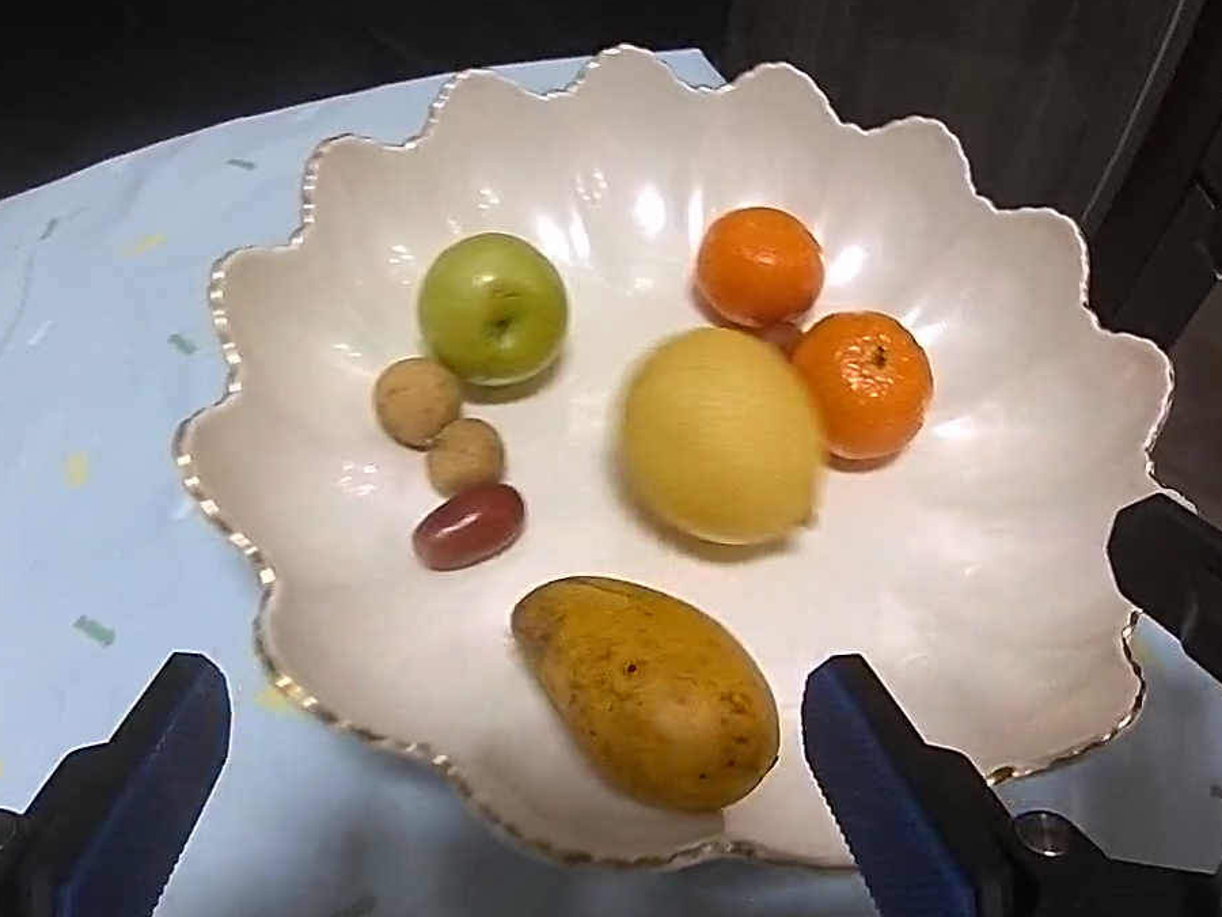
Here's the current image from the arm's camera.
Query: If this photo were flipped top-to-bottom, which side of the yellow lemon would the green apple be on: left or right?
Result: Left.
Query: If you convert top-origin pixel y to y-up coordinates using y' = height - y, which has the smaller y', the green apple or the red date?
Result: The red date.
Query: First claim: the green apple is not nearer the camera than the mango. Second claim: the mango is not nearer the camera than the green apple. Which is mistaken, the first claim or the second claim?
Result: The second claim.
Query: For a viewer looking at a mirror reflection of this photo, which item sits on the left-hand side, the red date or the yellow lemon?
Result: The yellow lemon.
